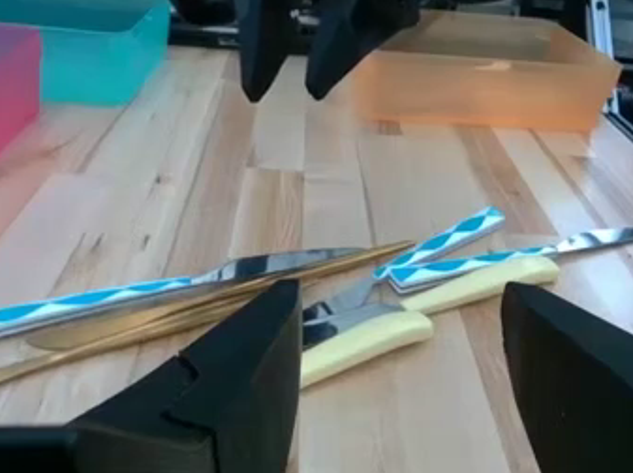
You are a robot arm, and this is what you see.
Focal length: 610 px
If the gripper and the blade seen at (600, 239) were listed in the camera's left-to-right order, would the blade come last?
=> yes
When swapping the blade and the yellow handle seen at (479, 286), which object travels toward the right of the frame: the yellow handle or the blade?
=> the yellow handle
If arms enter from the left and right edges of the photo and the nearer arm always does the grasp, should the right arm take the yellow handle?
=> yes
